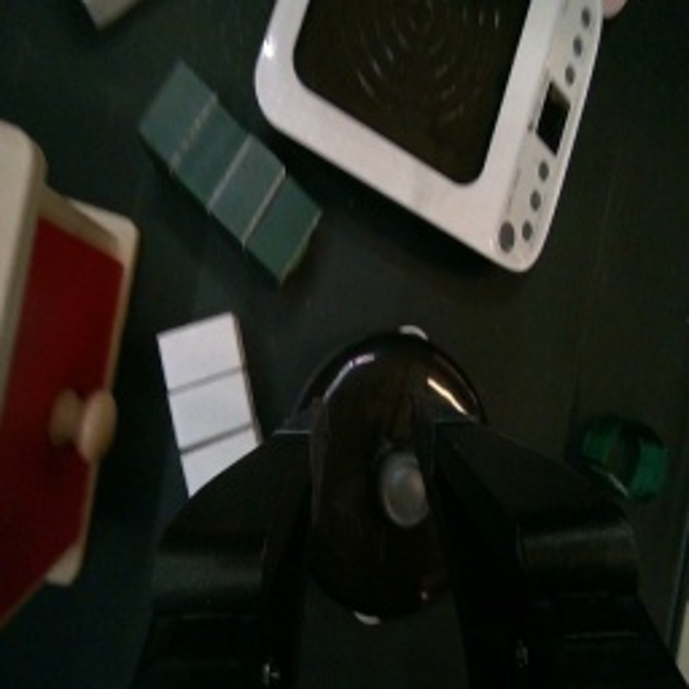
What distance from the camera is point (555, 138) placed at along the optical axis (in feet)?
0.95

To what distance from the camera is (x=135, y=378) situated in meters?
0.26

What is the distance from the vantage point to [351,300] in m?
0.29

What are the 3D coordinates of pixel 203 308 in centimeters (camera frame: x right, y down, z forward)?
(-9.1, -1.9, 26.8)

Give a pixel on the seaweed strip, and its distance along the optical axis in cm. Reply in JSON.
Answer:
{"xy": [232, 176], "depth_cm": 24.2}

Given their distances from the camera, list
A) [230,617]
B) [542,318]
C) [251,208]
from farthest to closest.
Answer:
[542,318]
[251,208]
[230,617]

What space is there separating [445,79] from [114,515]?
0.29 meters

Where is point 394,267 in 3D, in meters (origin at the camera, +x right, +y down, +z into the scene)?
(0.033, -0.041, 0.292)

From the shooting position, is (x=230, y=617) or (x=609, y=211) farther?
(x=609, y=211)

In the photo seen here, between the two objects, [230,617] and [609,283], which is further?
[609,283]

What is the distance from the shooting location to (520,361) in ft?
1.01

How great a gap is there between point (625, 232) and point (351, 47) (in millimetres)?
241

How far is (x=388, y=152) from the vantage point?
26.0 cm

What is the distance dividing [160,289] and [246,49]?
133 millimetres

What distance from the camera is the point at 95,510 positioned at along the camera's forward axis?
0.26m

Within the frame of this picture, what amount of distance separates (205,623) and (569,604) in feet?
0.20

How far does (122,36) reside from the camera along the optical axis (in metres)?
0.26

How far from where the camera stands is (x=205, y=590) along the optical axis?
0.228 ft
